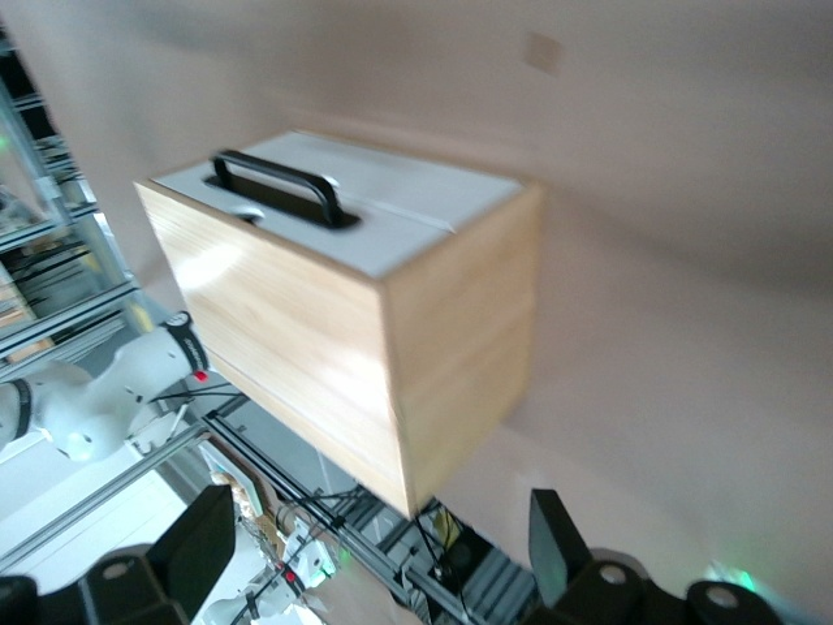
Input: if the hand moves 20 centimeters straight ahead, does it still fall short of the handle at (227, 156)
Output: Yes.
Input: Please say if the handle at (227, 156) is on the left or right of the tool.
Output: Left.
